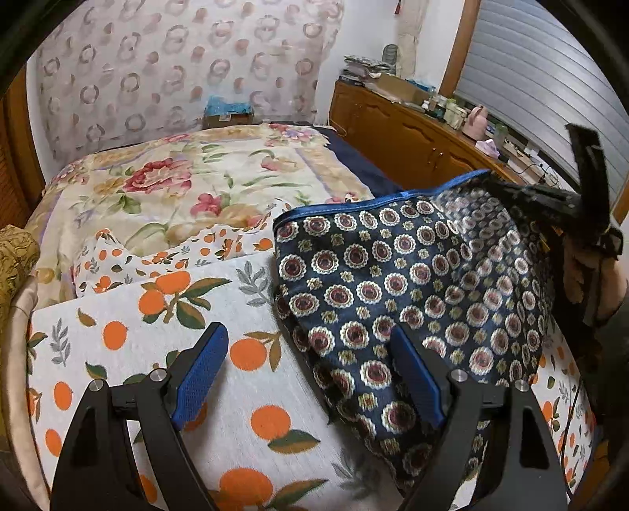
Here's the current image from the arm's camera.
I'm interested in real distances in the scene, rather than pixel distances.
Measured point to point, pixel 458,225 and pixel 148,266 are 444 mm apart.
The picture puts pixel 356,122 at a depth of 1553 mm.
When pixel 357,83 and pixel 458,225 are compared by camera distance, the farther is pixel 357,83.
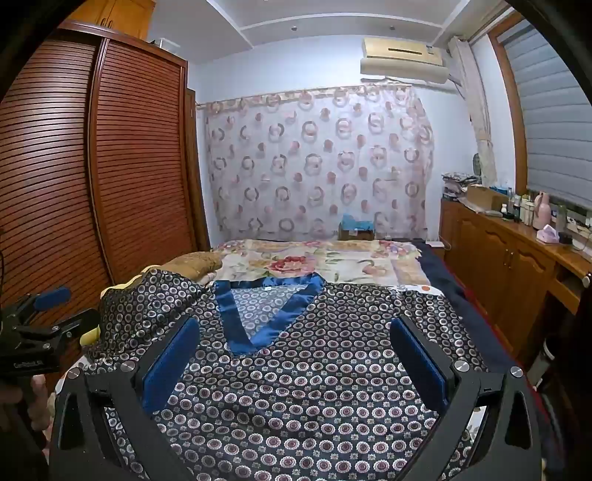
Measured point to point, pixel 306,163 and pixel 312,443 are 2095 mm apart.
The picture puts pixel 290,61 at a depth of 1655 mm.
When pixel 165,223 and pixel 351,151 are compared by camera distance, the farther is pixel 351,151.
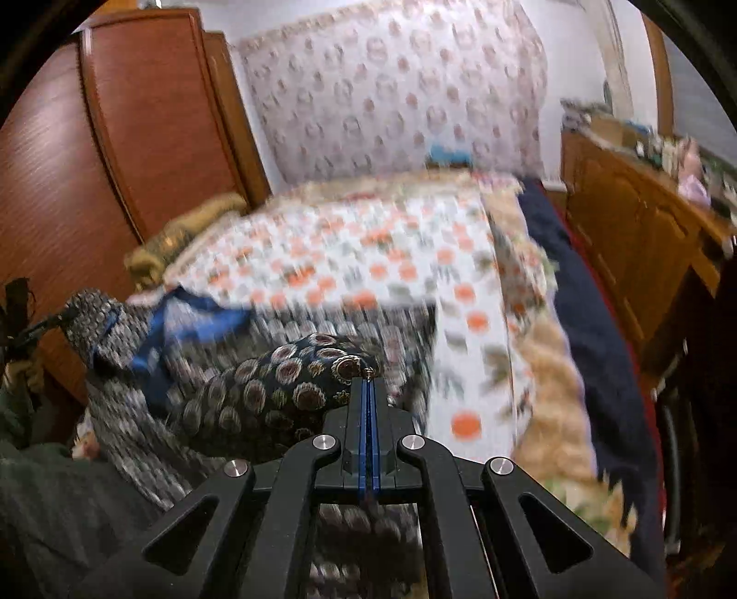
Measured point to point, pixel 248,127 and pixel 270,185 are 585 mm apart.
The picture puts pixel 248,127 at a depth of 1810 mm.
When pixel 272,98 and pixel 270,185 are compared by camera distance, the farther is pixel 270,185.
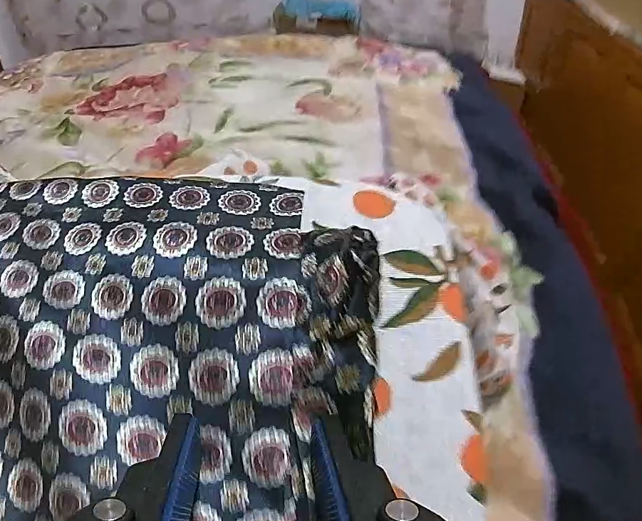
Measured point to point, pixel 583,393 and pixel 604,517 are 149 mm apart.
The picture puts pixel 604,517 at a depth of 339 mm.
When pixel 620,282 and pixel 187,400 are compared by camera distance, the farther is pixel 620,282.
